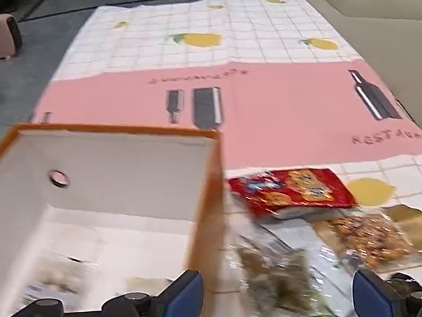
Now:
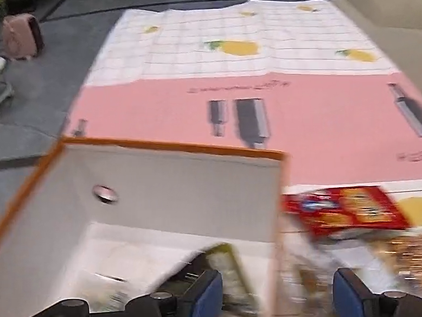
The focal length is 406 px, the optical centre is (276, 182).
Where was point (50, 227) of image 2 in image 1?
[5, 209]
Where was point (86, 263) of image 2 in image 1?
[42, 246]
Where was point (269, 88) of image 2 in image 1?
[228, 77]
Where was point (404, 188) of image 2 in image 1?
[356, 169]
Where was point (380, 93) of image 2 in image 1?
[340, 79]
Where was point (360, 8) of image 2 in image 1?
out of view
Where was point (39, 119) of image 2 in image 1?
[17, 117]
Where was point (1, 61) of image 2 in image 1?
out of view
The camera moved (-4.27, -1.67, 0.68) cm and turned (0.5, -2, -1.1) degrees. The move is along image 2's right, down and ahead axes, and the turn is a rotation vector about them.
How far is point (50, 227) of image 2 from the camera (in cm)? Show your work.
Match in image 1: (5, 209)
Lens distortion: too large to triangulate
Estimated depth ≈ 32.7 cm
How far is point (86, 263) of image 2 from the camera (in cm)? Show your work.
Match in image 1: (42, 246)
Lens distortion: too large to triangulate
Estimated depth ≈ 37.0 cm
